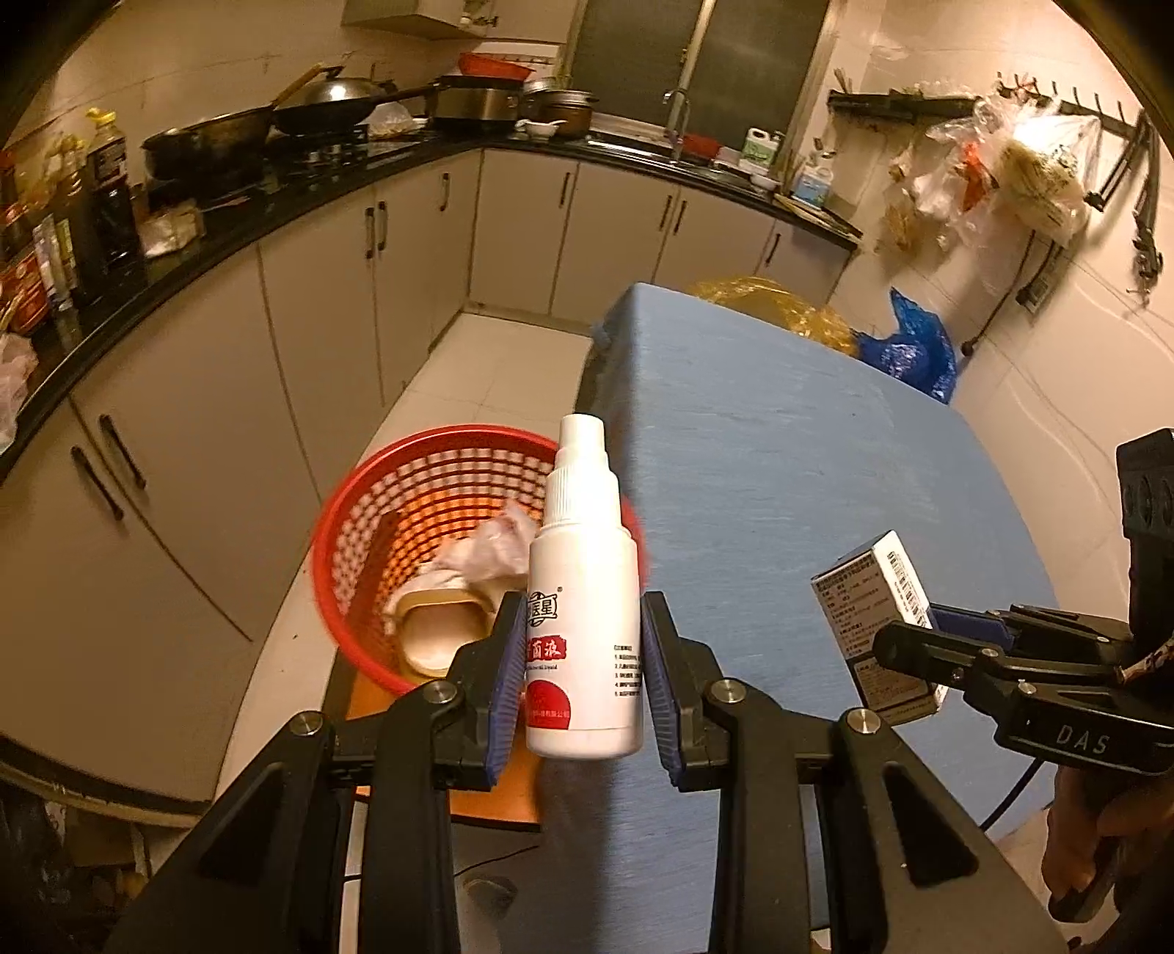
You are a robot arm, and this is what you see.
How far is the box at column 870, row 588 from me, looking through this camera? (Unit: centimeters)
14.6 centimeters.
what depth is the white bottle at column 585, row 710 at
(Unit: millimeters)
96 millimeters.
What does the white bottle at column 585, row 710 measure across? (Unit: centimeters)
2.8 centimeters.
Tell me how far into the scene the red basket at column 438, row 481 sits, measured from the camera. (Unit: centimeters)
34.0 centimeters.
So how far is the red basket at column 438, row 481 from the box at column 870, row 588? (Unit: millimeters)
301 millimeters.
